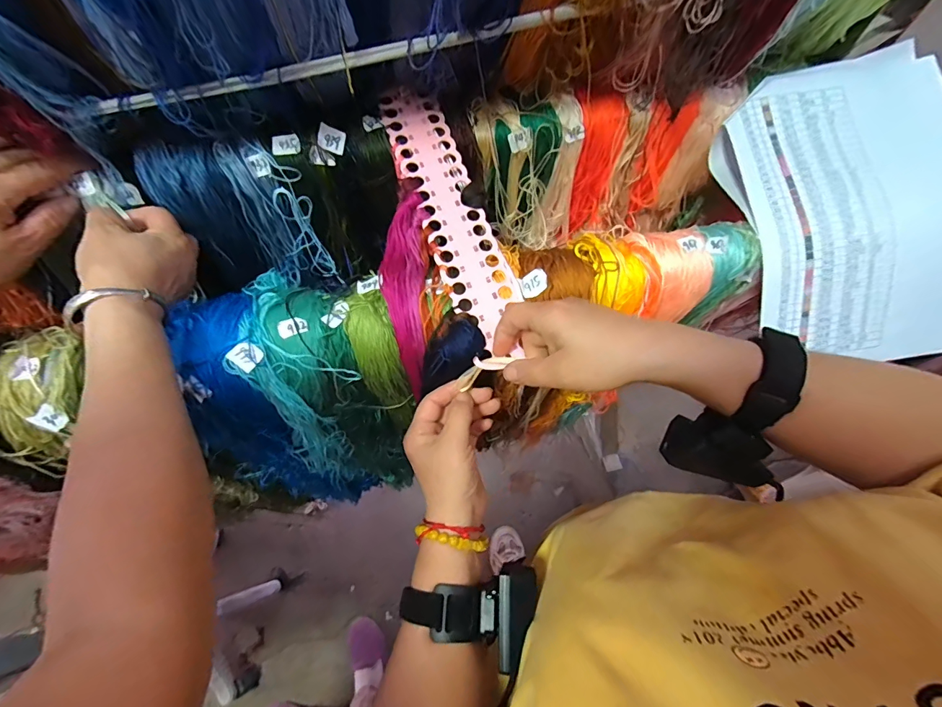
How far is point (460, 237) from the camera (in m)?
0.365
